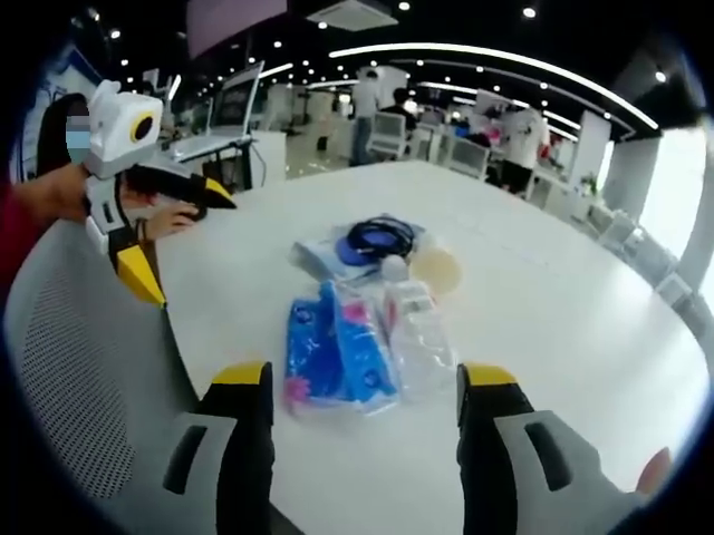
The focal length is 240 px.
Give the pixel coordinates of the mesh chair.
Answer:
[89,369]

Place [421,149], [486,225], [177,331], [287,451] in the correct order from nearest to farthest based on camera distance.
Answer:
[287,451] → [177,331] → [486,225] → [421,149]

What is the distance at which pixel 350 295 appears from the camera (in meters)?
0.296

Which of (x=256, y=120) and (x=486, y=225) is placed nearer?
(x=486, y=225)

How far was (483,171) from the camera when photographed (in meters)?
2.125

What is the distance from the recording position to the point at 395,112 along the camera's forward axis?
260.4 centimetres

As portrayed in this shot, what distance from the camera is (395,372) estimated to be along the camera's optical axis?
0.206m

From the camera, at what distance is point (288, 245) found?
379 mm

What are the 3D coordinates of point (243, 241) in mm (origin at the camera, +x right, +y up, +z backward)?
(-208, 37, -378)

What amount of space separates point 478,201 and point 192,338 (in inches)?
31.62

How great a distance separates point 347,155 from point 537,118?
3.338 metres

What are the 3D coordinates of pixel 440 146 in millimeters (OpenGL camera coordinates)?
(1310, 1963, -3521)

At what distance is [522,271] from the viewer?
38.8 centimetres

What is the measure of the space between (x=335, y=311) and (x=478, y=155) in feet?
8.297

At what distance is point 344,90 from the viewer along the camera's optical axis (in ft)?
14.028

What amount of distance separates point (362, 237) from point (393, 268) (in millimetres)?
92

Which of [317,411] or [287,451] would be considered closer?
[287,451]

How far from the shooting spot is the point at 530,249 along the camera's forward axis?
47.2 cm
